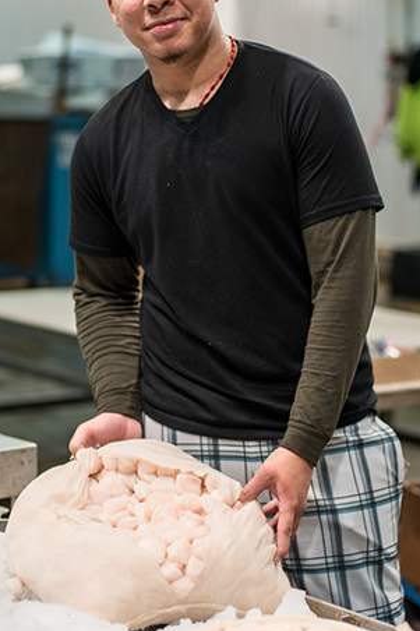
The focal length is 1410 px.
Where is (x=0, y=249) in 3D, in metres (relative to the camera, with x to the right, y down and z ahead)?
(-1.70, -0.54, 11.43)

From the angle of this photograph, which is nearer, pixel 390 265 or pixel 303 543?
pixel 303 543

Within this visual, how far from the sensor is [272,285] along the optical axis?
204cm

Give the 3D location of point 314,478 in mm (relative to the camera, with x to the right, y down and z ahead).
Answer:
(159, 247, 2147)

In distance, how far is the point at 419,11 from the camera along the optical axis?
12861 mm

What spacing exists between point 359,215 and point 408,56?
11.1 metres

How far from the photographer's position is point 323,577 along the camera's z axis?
7.12ft

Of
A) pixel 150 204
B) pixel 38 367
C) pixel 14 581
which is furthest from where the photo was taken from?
pixel 38 367

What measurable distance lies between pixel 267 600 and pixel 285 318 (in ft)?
1.65

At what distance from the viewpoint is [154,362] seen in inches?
86.8

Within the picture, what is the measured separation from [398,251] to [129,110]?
9.32m

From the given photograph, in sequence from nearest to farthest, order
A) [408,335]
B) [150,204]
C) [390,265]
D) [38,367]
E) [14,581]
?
[14,581] < [150,204] < [408,335] < [38,367] < [390,265]

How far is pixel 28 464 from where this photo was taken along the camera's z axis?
2.26 meters

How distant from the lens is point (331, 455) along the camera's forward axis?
2.15m

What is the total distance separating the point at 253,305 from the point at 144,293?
24 cm

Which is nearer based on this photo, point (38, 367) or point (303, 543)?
point (303, 543)

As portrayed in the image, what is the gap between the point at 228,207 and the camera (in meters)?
2.03

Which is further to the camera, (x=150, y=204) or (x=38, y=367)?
(x=38, y=367)

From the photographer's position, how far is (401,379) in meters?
4.33

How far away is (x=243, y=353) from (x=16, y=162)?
30.9ft

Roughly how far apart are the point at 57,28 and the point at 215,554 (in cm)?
1268

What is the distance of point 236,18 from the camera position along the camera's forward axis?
601 inches

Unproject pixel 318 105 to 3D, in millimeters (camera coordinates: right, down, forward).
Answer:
(151, -292, 1958)
